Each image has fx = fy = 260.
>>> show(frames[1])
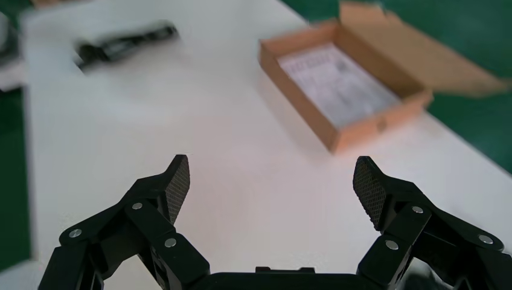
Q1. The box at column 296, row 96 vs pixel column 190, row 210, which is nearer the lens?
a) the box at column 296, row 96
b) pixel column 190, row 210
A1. b)

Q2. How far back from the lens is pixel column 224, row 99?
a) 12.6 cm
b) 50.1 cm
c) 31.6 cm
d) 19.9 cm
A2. b)

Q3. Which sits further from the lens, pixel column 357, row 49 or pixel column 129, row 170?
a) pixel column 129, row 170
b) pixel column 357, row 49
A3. b)

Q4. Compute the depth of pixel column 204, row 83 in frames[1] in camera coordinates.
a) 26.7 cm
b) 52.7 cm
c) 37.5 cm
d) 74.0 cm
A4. b)

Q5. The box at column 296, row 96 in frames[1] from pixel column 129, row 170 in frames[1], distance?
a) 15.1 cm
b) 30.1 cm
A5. b)

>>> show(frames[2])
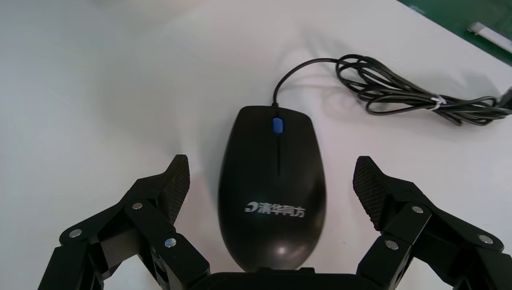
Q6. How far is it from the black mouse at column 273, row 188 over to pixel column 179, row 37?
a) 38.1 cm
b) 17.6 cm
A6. b)

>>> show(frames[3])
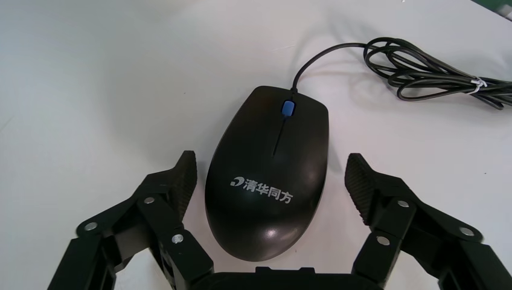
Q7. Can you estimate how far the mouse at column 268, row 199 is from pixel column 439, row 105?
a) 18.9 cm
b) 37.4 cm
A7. a)

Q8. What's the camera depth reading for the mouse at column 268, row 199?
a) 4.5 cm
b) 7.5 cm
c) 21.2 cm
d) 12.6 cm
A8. d)

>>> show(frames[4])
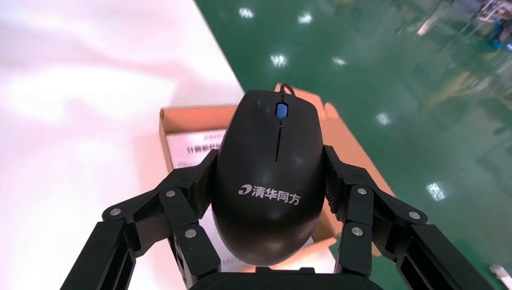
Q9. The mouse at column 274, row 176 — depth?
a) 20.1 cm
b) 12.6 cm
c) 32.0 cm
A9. b)

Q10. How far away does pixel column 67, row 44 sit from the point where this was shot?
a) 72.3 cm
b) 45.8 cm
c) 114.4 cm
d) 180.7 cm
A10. b)

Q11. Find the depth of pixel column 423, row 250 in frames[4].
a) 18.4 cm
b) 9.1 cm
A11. b)

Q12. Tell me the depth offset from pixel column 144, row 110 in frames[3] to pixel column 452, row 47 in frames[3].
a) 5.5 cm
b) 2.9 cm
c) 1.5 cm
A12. a)

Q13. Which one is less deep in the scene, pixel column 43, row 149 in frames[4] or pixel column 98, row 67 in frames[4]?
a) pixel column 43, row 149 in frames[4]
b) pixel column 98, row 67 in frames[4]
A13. a)

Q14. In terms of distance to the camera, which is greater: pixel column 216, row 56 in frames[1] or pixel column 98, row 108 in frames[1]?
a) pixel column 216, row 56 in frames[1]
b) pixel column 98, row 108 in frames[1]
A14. a)

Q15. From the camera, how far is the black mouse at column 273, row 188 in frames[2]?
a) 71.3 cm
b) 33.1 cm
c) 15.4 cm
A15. c)

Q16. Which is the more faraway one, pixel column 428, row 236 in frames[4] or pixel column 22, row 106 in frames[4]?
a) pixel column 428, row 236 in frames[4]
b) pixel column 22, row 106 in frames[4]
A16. b)

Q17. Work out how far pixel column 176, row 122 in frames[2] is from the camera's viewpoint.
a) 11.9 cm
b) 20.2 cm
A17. b)

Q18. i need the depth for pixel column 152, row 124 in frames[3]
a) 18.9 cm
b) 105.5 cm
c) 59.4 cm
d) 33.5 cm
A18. a)

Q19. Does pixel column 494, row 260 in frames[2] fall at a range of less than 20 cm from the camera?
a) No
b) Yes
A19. b)

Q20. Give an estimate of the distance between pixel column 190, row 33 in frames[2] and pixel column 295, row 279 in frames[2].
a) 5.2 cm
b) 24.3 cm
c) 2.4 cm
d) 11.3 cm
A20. b)

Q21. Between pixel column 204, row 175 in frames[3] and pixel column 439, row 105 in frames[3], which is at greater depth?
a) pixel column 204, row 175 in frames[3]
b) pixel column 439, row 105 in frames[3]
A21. b)

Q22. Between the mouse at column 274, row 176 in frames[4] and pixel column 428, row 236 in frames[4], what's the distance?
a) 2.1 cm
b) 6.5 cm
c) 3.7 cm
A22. b)

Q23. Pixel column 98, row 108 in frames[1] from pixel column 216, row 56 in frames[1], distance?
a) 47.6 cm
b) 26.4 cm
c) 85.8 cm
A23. b)

